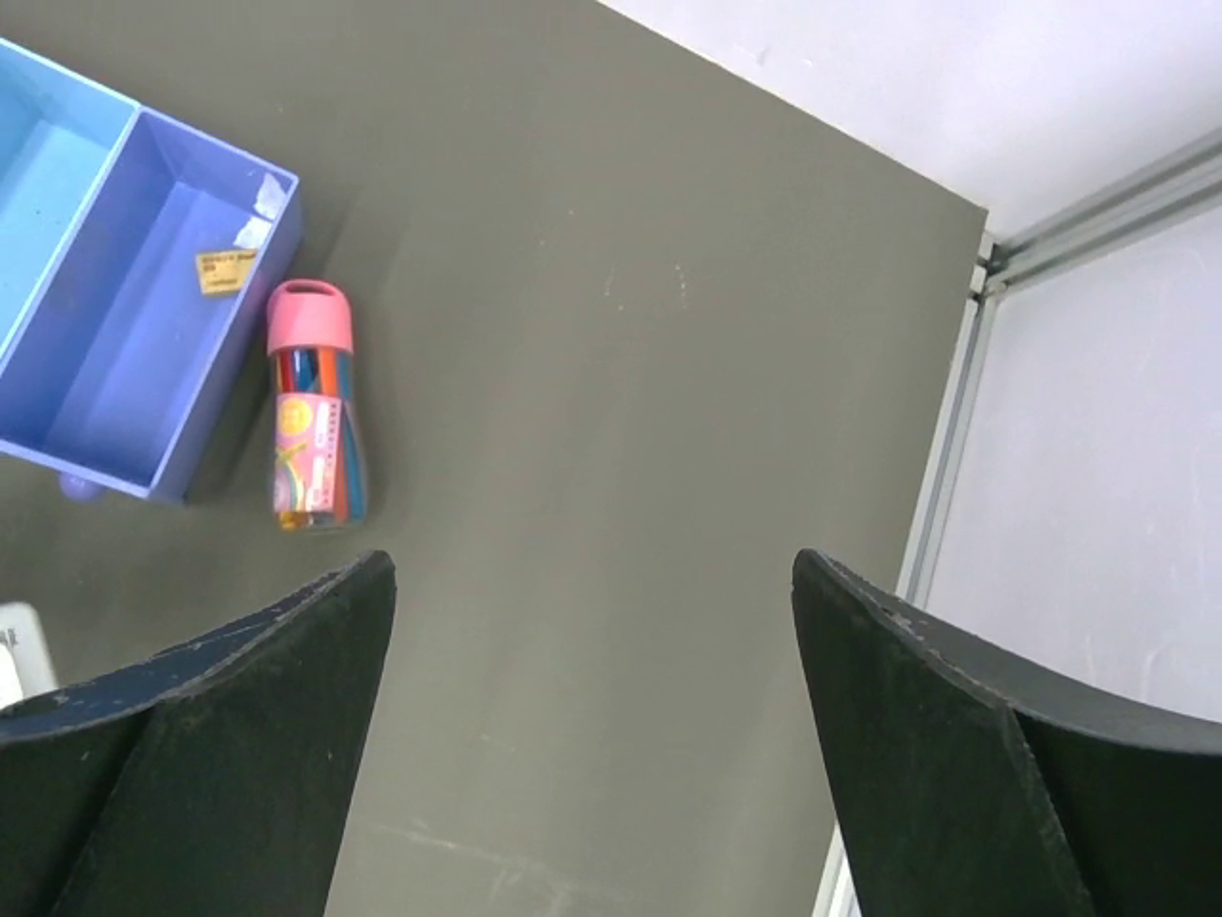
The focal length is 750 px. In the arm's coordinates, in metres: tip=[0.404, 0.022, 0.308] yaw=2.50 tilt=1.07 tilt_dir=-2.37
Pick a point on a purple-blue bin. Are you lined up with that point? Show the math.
Purple-blue bin: pixel (121, 362)
Spot straight below the gripper: (456, 586)
Offset right in the picture ≈ -0.179 m
Offset up in the picture ≈ 0.113 m
Picture right, in the arm's axes = (cos(yaw), sin(yaw)) = (cos(2.50), sin(2.50)) = (-0.801, 0.598)
Picture up, in the arm's axes = (-sin(yaw), cos(yaw)) = (-0.598, -0.801)
Move = offset right × picture right + offset up × picture up = -0.179 × (-0.801, 0.598) + 0.113 × (-0.598, -0.801) = (0.076, -0.198) m
New position = tip + move = (0.404, 0.022) + (0.076, -0.198) = (0.480, -0.176) m
Length of the move = √(0.076² + (-0.198)²) = 0.212 m
Lined up (within 0.02 m)? 0.212 ≥ 0.02, so no
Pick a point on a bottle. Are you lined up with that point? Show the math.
Bottle: pixel (319, 463)
Spot straight below the gripper: (456, 586)
Offset right in the picture ≈ -0.074 m
Offset up in the picture ≈ 0.059 m
Picture right, in the arm's axes = (cos(yaw), sin(yaw)) = (cos(2.50), sin(2.50)) = (-0.801, 0.598)
Picture up, in the arm's axes = (-sin(yaw), cos(yaw)) = (-0.598, -0.801)
Move = offset right × picture right + offset up × picture up = -0.074 × (-0.801, 0.598) + 0.059 × (-0.598, -0.801) = (0.024, -0.092) m
New position = tip + move = (0.404, 0.022) + (0.024, -0.092) = (0.428, -0.070) m
Length of the move = √(0.024² + (-0.092)²) = 0.095 m
Lined up (within 0.02 m)? 0.095 ≥ 0.02, so no
